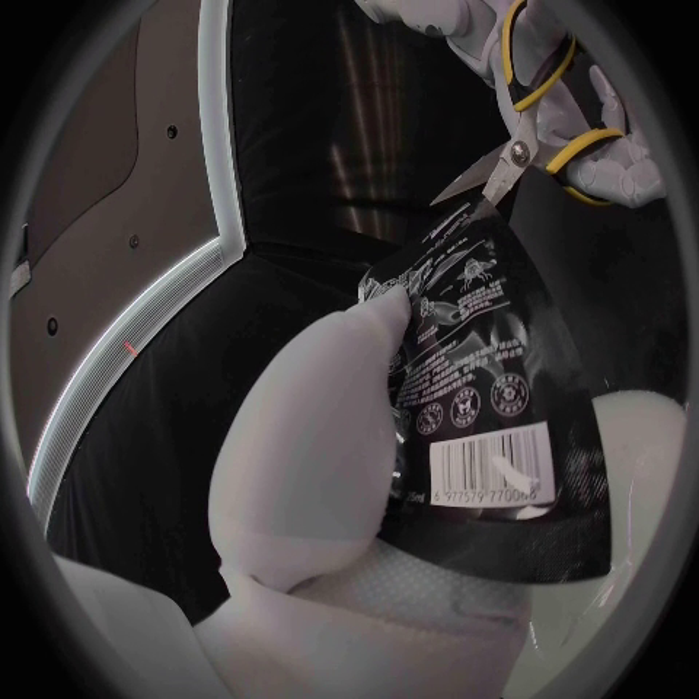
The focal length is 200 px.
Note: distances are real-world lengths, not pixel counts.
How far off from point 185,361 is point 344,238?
1.020 metres

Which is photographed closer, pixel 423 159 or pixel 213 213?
pixel 423 159

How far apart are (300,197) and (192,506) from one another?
129.3cm

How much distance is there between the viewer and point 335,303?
1.034 meters

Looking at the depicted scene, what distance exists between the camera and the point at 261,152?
929 millimetres

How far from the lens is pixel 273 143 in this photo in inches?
34.67

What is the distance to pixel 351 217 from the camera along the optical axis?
3.318ft

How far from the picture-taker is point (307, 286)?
44.65 inches

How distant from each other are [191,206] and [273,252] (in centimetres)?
63.3

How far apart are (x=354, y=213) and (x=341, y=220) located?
3.51 inches

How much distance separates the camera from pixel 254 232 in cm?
131.3

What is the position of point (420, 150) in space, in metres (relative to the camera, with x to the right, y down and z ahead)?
(0.303, -0.697, 0.691)

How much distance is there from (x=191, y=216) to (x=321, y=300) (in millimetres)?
983

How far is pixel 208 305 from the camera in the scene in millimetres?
1063

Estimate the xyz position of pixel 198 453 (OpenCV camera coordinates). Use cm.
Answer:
(-55.2, 30.8, 55.5)

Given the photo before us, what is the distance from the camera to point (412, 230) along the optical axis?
91.8cm

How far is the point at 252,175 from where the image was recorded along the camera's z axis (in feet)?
3.411

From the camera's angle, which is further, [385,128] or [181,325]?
[181,325]

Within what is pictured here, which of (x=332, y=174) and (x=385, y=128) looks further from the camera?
(x=332, y=174)

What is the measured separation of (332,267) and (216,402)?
0.878m

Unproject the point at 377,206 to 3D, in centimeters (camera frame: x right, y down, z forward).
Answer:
(13.3, -58.0, 92.1)
